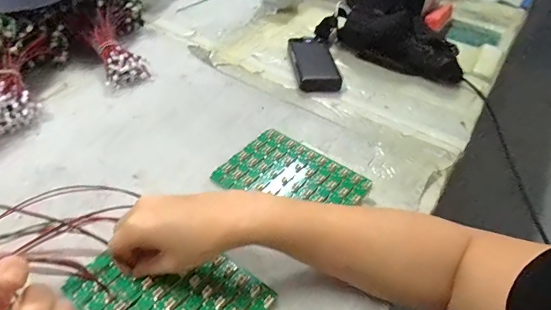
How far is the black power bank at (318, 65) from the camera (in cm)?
66.7
